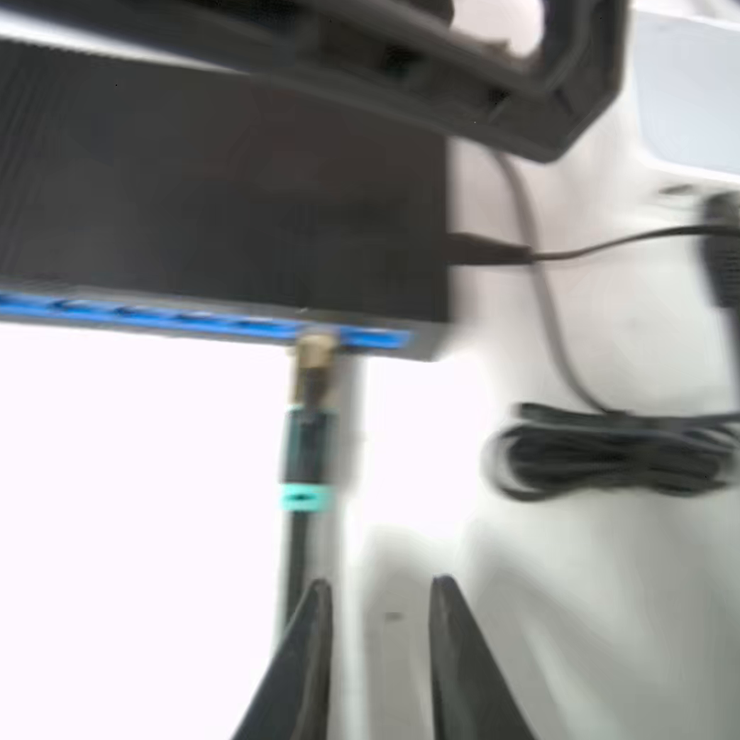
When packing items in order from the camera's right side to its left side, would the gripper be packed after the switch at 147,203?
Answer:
No
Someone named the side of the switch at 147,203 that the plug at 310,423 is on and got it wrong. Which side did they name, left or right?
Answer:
Left
